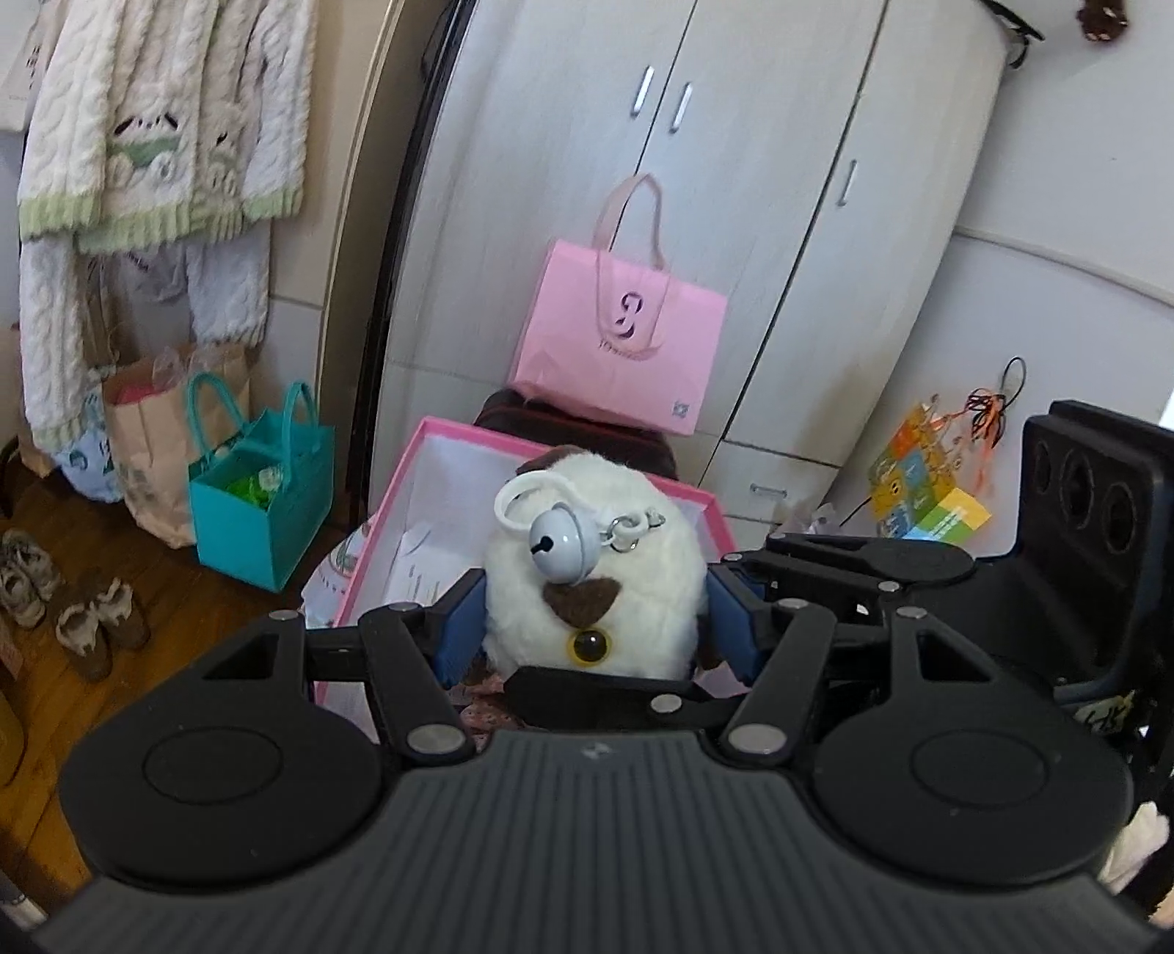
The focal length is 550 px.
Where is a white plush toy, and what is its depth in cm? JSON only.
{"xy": [621, 614], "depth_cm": 13.7}
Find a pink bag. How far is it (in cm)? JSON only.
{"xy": [617, 339], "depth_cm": 88.7}
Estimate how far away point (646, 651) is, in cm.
13.3
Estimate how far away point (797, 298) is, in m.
1.003
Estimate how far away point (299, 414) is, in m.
0.991
